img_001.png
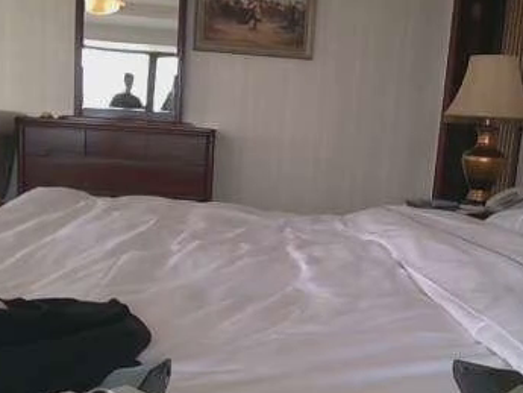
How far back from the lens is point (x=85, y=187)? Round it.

3.5 metres from the camera.

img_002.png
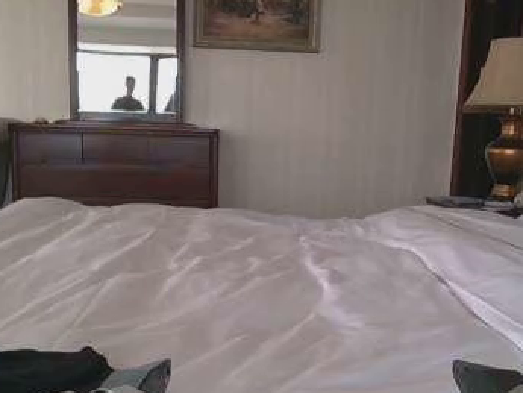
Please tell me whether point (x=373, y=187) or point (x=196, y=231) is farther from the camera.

point (x=373, y=187)

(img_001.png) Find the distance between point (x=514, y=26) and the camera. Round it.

Maybe 3.1 metres.

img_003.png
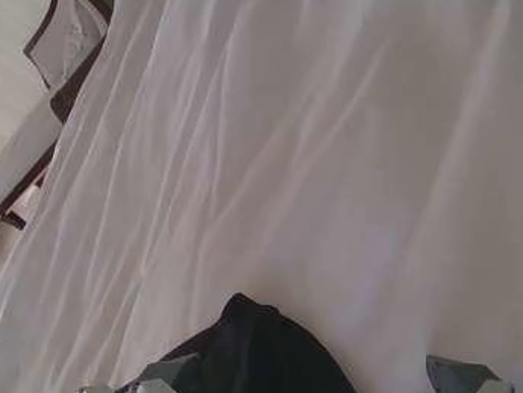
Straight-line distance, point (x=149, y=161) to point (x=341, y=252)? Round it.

Looks like 0.4 metres.

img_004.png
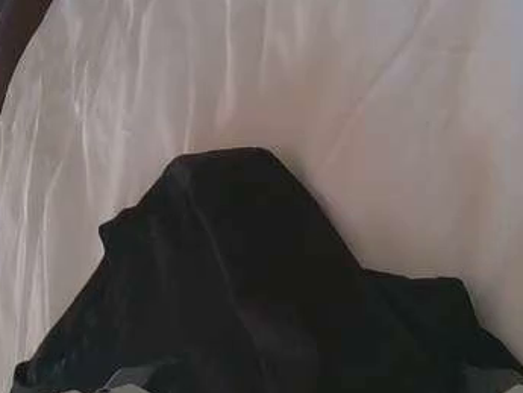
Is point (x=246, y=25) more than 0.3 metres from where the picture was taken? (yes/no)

Yes.

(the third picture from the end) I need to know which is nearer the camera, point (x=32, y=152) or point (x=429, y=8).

Point (x=32, y=152) is closer to the camera.

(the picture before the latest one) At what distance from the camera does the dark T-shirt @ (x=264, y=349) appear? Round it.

Somewhere near 0.3 metres.

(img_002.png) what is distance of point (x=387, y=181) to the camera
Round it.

Somewhere near 3.9 metres.

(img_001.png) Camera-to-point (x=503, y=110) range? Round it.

Its depth is about 2.7 metres.

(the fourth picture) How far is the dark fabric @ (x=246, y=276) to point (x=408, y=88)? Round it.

Somewhere around 0.1 metres.

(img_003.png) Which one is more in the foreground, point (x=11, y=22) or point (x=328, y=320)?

Looks like point (x=328, y=320).

